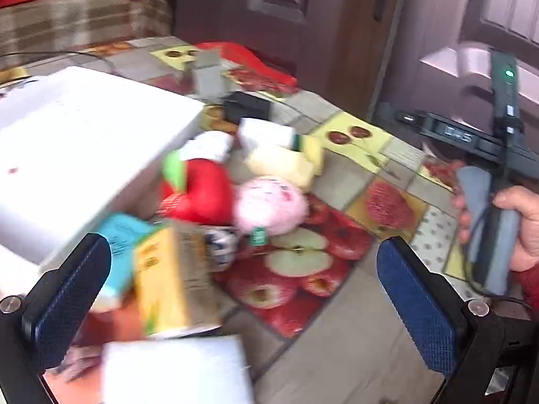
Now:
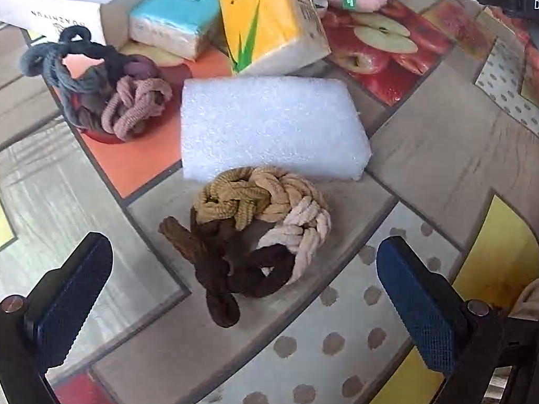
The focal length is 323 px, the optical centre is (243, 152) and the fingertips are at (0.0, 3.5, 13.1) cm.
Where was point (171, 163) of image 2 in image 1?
[101, 400]
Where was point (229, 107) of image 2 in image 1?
[138, 369]
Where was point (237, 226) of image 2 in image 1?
out of view
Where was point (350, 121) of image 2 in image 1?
[235, 377]
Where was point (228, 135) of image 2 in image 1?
[138, 392]
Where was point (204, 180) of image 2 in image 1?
out of view
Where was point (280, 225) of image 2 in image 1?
out of view
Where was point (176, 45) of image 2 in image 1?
[102, 299]
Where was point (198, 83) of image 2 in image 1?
[117, 347]
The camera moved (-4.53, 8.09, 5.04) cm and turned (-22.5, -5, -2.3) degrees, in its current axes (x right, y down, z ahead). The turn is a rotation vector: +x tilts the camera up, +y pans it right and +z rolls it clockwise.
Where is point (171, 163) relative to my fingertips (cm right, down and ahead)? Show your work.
Match in image 1: (101, 400)
Lens distortion: too large to triangulate
Depth by eye ~ 15.2 cm
Right of the camera = (x - centre x) * depth / focal length = (171 - 243) * 15.2 / 323 = -3.4 cm
Down from the camera = (y - centre y) * depth / focal length = (163 - 152) * 15.2 / 323 = 0.5 cm
From the fingertips = (right, down, depth) - fingertips = (-3.4, 0.5, 15.2) - (0.0, 3.5, 13.1) = (-3.4, -3.0, 2.1) cm
Would the fingertips close on that exact spot? no
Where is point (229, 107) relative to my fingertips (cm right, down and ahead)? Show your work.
Match in image 1: (138, 369)
Lens distortion: too large to triangulate
Depth by eye ~ 14.9 cm
Right of the camera = (x - centre x) * depth / focal length = (229 - 243) * 14.9 / 323 = -0.6 cm
Down from the camera = (y - centre y) * depth / focal length = (107 - 152) * 14.9 / 323 = -2.1 cm
From the fingertips = (right, down, depth) - fingertips = (-0.6, -2.1, 14.9) - (0.0, 3.5, 13.1) = (-0.6, -5.6, 1.8) cm
Would the fingertips close on that exact spot? no
